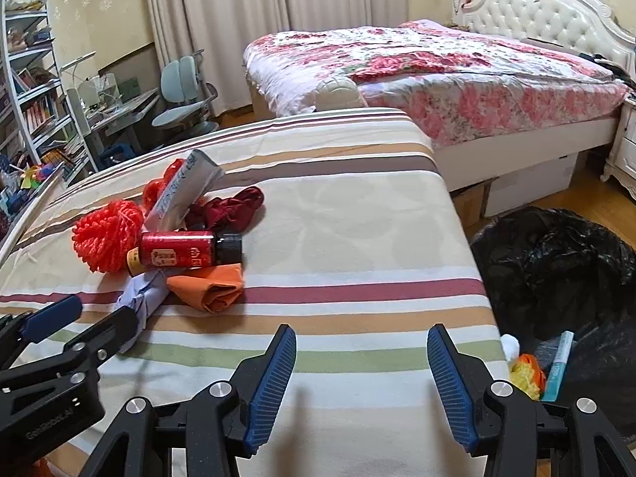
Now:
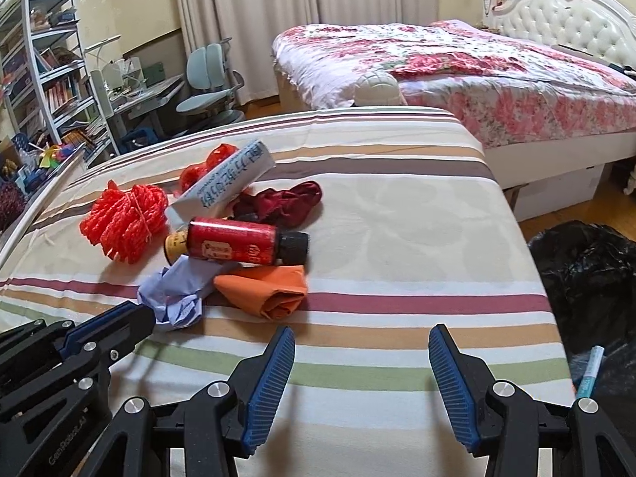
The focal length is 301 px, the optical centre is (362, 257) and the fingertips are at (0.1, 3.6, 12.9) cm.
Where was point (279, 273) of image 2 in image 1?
[219, 271]
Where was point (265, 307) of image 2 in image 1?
[205, 300]
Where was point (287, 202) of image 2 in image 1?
[232, 209]
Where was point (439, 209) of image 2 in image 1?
[374, 204]
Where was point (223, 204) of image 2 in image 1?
[177, 216]
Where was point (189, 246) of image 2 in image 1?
[140, 256]
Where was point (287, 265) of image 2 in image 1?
[225, 264]
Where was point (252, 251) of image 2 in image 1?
[193, 254]
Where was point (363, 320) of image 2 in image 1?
[293, 310]
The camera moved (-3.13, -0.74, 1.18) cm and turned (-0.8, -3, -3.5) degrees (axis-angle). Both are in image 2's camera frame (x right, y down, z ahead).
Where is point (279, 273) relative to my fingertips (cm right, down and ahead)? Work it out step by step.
In image 1: (219, 271)
Lens distortion: too large to triangulate
Depth ≈ 15.8 cm
Right of the camera ≈ -4.5 cm
Down from the camera ≈ 0.9 cm
From the fingertips = (right, down, depth) - fingertips = (-4.5, 0.9, 15.8) - (0.1, 3.6, 12.9) = (-4.6, -2.7, 2.9) cm
Is that point where the fingertips would close? no
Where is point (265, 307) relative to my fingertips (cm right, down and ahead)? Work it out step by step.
In image 1: (205, 300)
Lens distortion: too large to triangulate
Depth ≈ 13.9 cm
Right of the camera ≈ -4.7 cm
Down from the camera ≈ 2.4 cm
From the fingertips = (right, down, depth) - fingertips = (-4.7, 2.4, 13.9) - (0.1, 3.6, 12.9) = (-4.8, -1.2, 1.0) cm
Is that point where the fingertips would close? maybe
